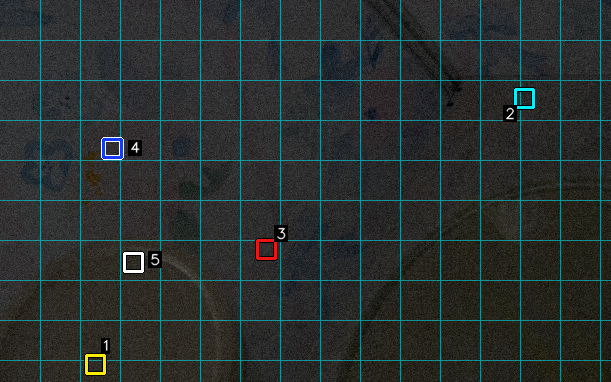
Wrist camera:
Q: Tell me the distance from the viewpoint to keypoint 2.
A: ~75.5 centimeters
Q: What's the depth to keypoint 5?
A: ~18.0 centimeters
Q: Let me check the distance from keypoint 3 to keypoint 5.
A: ~65.3 centimeters
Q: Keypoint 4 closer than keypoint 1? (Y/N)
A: N
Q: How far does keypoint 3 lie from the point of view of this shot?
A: ~83.0 centimeters
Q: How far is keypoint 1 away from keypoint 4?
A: ~56.2 centimeters
